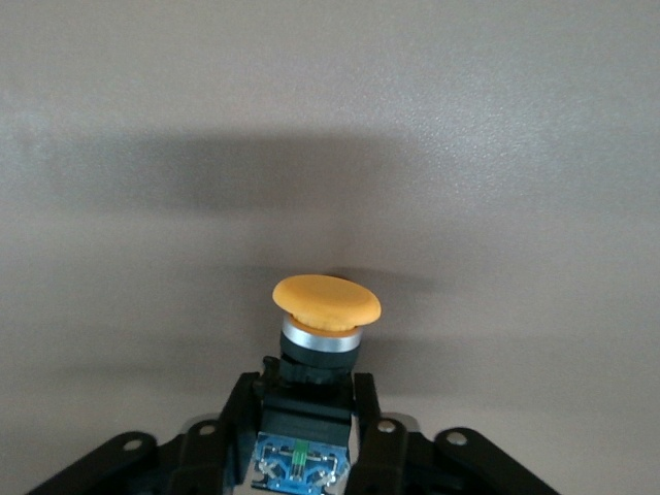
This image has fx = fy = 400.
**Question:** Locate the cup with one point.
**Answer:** Not in this picture

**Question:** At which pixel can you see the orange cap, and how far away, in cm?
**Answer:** (x=327, y=302), 13.9 cm

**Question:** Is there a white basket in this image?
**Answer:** Nope

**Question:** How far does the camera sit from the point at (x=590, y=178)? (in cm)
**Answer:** Around 15.1 cm

